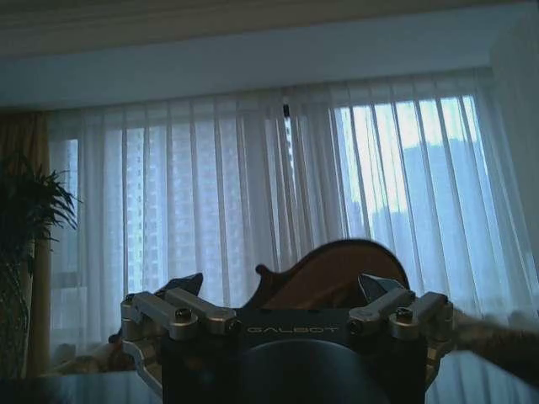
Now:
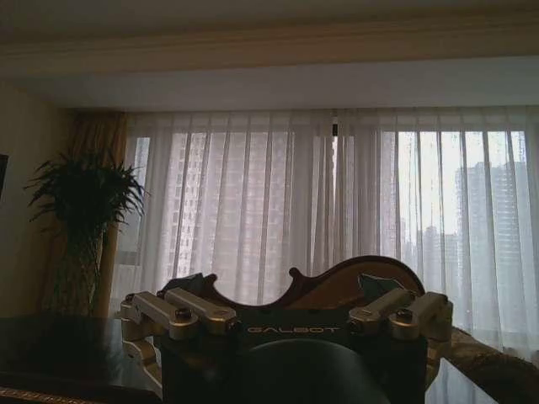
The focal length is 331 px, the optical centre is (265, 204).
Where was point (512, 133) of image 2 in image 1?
[464, 98]
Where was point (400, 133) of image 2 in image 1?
[354, 108]
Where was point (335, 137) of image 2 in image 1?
[287, 119]
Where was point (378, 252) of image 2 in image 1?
[347, 236]
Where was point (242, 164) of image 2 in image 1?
[190, 159]
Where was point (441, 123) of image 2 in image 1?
[394, 93]
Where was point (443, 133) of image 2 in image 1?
[397, 104]
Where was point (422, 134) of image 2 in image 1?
[376, 107]
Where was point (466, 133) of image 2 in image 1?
[420, 102]
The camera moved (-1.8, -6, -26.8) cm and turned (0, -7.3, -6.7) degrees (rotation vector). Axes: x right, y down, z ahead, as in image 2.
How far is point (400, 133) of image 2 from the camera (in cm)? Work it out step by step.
Match in image 1: (354, 108)
Lens distortion: small
Without the rotation = (354, 108) rotated by (0, 7.3, 6.7) degrees = (412, 118)
Shift in y = 118 - 133 = -15 px
Pixels from centre = 118 - 204 = -86 px
Depth = (focal length · move down - pixels from centre · move ahead) / shift = (331 · (-6) - (-86) · (-26.8)) / (-15) = (-1986 - 2304.8) / (-15) = -4290.8 / (-15) = 286.1 cm
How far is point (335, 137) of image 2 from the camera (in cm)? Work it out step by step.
Match in image 1: (287, 119)
Lens distortion: small
Without the rotation = (287, 119) rotated by (0, 7.3, 6.7) degrees = (340, 123)
Shift in y = 123 - 137 = -14 px
Pixels from centre = 123 - 204 = -81 px
Depth = (focal length · move down - pixels from centre · move ahead) / shift = (331 · (-6) - (-81) · (-26.8)) / (-14) = (-1986 - 2170.8) / (-14) = -4156.8 / (-14) = 296.9 cm
